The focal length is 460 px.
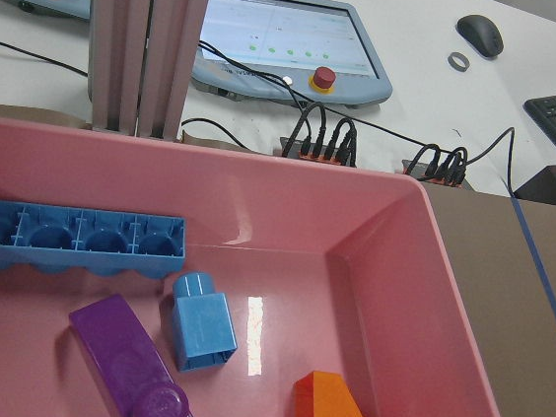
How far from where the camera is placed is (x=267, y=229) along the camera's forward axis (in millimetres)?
339

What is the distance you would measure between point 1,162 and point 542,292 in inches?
18.29

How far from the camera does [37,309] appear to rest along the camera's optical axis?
0.285 meters

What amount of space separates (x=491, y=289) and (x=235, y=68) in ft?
1.306

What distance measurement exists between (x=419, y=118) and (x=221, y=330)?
21.89 inches

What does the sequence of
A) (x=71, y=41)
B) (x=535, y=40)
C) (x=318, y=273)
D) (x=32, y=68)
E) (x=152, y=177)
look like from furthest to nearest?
(x=535, y=40) → (x=71, y=41) → (x=32, y=68) → (x=318, y=273) → (x=152, y=177)

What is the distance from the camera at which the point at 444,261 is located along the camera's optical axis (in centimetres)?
28.1

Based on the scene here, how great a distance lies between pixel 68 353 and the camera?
0.910 ft

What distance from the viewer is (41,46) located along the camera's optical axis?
553 mm

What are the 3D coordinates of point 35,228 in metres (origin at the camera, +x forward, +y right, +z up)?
(0.286, -0.151, -0.012)

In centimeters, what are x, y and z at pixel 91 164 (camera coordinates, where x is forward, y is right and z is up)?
(26.5, -10.7, 2.6)

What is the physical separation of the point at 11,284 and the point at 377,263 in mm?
248

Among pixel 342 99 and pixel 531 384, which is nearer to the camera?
pixel 531 384

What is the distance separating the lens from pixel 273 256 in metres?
0.360

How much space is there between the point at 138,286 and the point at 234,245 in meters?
0.076

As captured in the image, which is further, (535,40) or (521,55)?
(535,40)

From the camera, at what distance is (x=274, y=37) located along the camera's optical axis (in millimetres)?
664

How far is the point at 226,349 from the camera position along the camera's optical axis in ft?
0.902

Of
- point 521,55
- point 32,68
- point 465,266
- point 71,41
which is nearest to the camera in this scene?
point 465,266

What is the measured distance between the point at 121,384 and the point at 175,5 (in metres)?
0.215

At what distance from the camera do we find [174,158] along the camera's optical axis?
10.53 inches

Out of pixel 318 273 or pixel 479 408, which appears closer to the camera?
pixel 479 408

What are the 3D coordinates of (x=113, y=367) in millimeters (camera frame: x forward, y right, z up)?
(248, -89, -86)
